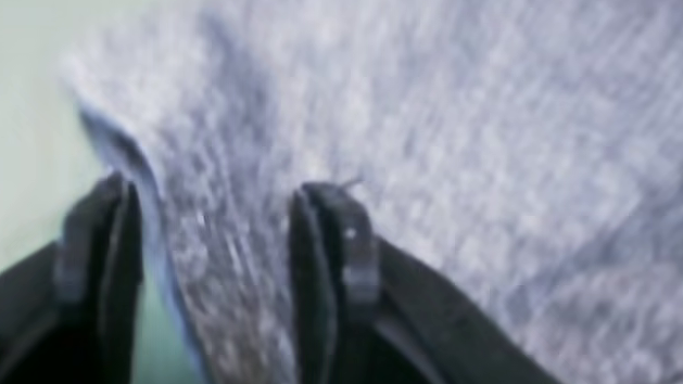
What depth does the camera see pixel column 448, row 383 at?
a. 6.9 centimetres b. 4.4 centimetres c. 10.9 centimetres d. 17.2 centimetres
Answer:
a
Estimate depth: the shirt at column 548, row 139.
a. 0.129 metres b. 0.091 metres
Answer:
a
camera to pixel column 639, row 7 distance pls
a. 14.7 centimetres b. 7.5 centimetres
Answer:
a
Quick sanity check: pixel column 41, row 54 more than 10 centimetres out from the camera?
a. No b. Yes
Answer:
b
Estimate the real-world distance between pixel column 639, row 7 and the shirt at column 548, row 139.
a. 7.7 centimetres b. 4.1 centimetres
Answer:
b
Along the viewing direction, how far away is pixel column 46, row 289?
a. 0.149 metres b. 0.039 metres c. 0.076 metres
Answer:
c
